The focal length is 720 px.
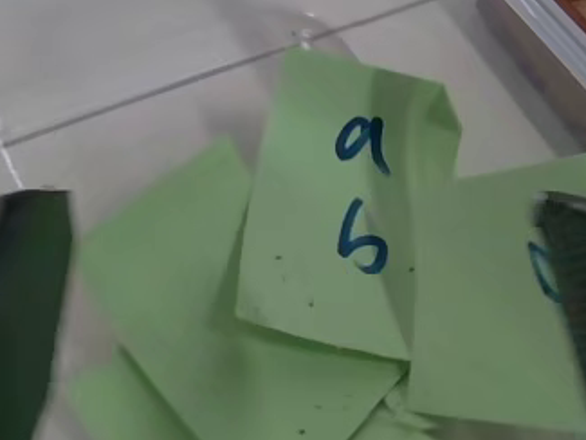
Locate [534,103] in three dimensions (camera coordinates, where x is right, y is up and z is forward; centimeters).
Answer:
(7.2, 3.5, 21.8)

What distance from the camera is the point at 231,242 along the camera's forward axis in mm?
178

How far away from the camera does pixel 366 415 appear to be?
162 mm

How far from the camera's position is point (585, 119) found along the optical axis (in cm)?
21.2

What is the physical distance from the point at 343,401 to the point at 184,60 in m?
0.116

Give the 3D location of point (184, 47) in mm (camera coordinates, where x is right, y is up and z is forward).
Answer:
(-34, 55, 221)

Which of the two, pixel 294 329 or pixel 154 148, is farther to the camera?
pixel 154 148

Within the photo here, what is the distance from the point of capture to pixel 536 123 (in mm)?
215

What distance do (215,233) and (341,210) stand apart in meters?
0.032

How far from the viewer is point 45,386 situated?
0.087 metres

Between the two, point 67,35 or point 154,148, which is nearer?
point 154,148

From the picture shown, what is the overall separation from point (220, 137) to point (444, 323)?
0.253 feet

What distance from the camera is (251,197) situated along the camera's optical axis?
0.603 ft

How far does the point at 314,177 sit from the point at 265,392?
5.8cm

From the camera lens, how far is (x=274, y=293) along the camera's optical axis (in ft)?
0.561

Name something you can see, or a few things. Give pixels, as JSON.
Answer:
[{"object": "green note", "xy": [484, 300]}]

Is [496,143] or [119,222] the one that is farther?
[496,143]

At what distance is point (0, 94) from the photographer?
207 mm
